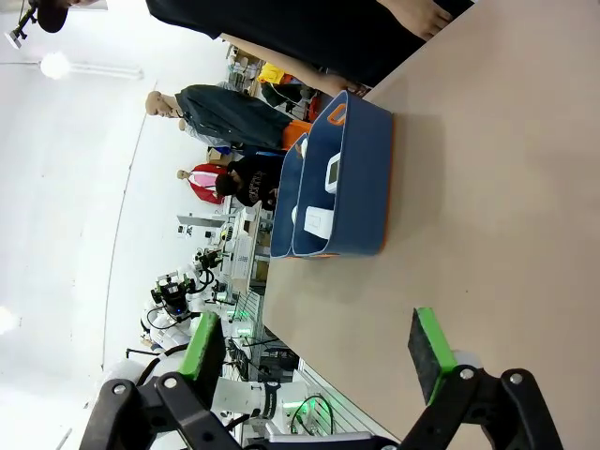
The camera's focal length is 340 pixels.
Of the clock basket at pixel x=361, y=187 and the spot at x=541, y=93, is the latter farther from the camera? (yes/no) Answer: No.
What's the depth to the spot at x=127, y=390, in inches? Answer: 3.6 in.
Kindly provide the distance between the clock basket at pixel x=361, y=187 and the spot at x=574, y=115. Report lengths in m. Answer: 0.336 m.
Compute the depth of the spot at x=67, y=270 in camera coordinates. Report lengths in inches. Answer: 177.5 in.
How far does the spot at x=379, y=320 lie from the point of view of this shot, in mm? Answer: 503 mm.
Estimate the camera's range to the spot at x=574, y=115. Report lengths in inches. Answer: 8.9 in.
